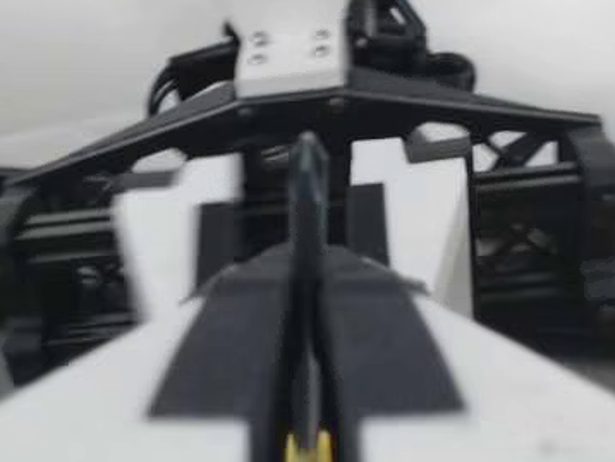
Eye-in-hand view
1. What is the depth value of the point at (16,19)? A rough figure will do.
84 cm
2. What depth does the camera see the point at (552,6) at? A rough figure will do.
82 cm
3. Depth estimate for the point at (93,115), please. A rough figure will do.
89 cm
4. Is the camera more than 200 cm away from the point at (590,36)? True or false?
False
5. please estimate depth for the point at (112,47)
A rough figure will do.
86 cm
6. How far from the camera would you say the point at (115,78) is? A rough figure will do.
87 cm
7. i need the depth for the point at (148,18)
A rough figure will do.
86 cm
